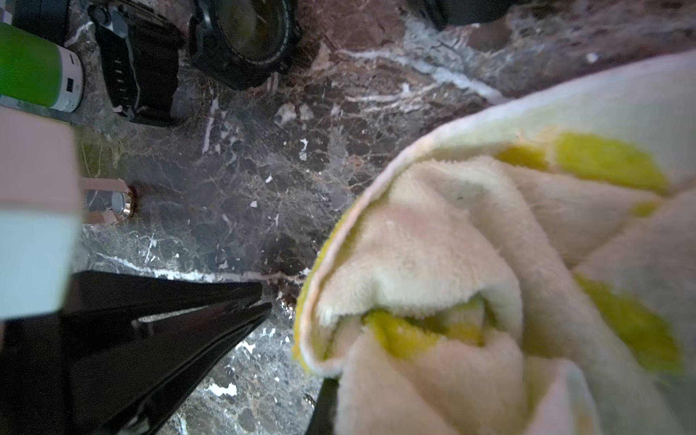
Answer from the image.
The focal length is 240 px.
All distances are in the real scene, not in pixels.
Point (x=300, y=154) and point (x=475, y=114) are 0.094 m apart.
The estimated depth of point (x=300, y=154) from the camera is 0.148 m.
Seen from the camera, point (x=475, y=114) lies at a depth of 0.107 m.
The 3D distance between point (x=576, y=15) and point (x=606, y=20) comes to 0.010 m.
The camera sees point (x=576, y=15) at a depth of 0.093 m.
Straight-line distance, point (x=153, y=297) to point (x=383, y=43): 0.157 m.
